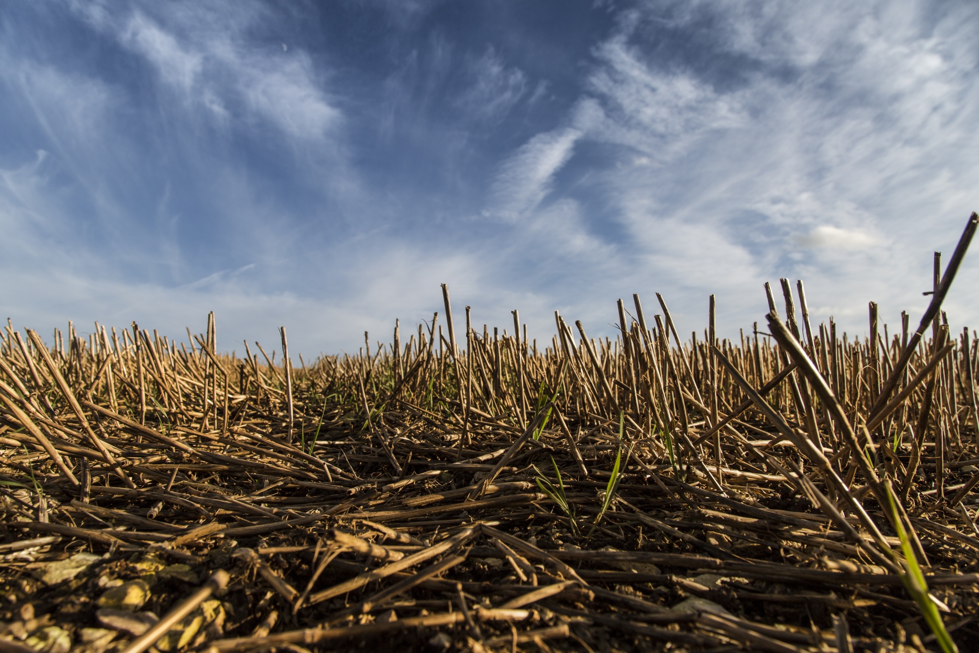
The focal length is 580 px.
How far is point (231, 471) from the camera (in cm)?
54.4
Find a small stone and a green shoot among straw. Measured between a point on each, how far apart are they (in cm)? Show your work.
Small stone: at (65, 568), depth ≈ 35.7 cm
Green shoot among straw: at (612, 478), depth ≈ 41.4 cm
Difference in the image plane ≈ 35.1 cm
Depth difference = 41.4 - 35.7 = 5.7 cm
Distance = √(difference in the image plane² + depth difference²) = √(35.1² + 5.7²) = 35.6 cm
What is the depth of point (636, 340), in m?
0.537
